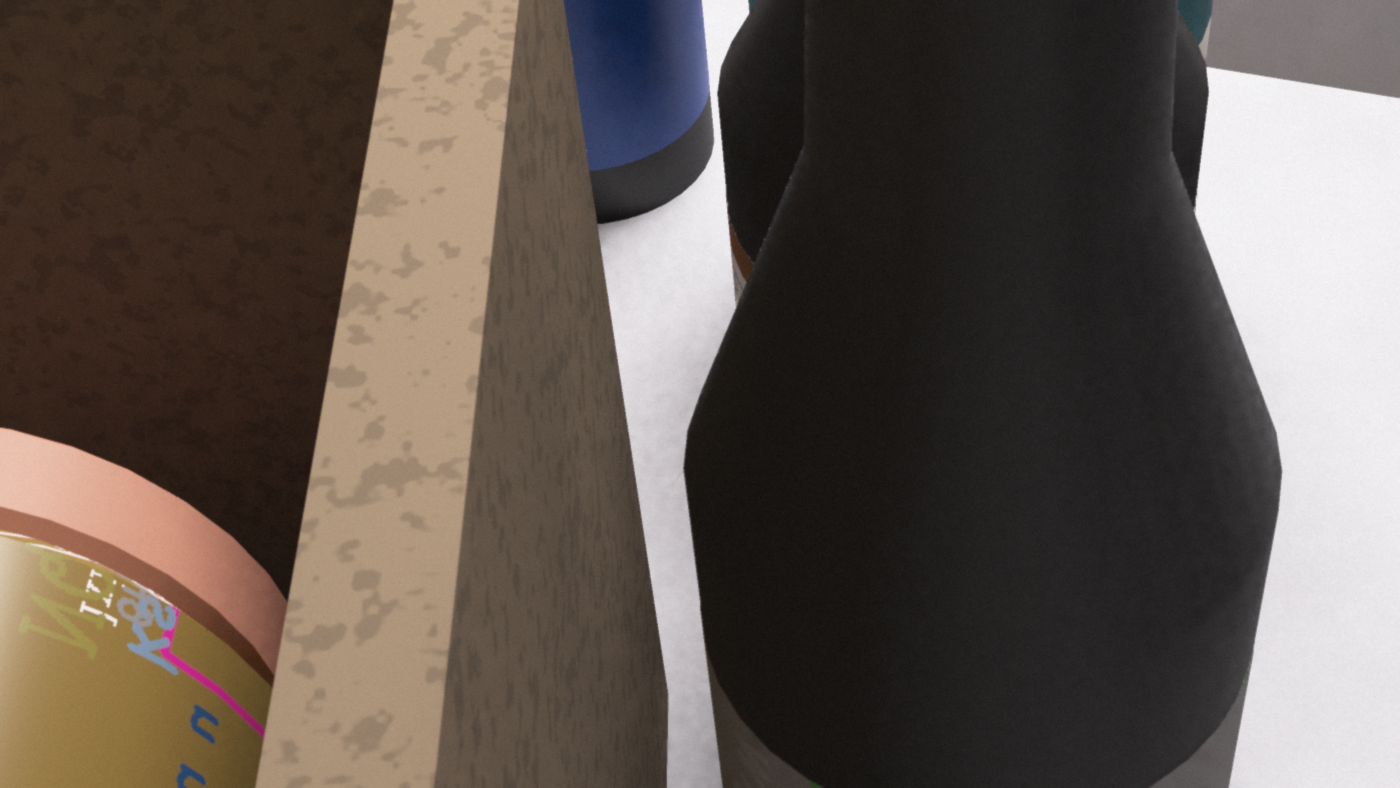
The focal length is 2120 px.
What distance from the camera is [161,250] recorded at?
273mm

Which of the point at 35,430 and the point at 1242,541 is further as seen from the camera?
the point at 35,430

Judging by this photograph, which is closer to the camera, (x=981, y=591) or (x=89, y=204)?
(x=981, y=591)

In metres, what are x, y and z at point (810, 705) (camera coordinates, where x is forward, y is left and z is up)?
(0.207, -0.011, -0.030)

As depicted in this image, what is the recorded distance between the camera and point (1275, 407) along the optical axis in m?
0.401

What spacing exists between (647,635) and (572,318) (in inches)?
3.59

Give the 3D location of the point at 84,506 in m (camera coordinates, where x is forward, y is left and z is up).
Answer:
(0.234, 0.068, -0.012)

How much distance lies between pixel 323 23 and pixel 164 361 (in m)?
0.063

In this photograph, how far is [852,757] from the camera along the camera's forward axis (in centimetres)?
20.9

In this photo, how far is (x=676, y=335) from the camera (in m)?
0.427

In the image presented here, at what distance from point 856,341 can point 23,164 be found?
12.8 centimetres

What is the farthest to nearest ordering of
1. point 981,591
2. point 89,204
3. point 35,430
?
point 35,430 → point 89,204 → point 981,591

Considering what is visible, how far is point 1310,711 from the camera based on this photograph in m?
0.354

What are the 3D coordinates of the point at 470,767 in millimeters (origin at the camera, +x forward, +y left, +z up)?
(170, 18, -30)

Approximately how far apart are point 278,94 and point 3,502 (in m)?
0.059

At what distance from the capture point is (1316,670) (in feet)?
1.179

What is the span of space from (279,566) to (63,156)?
0.082 metres

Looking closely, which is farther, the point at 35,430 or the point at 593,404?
the point at 35,430

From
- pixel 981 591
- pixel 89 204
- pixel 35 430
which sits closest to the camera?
pixel 981 591

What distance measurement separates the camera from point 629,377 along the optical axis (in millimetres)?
420

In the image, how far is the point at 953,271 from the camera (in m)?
0.176

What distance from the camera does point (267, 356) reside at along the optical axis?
0.943ft

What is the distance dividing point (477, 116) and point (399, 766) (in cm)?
7.5
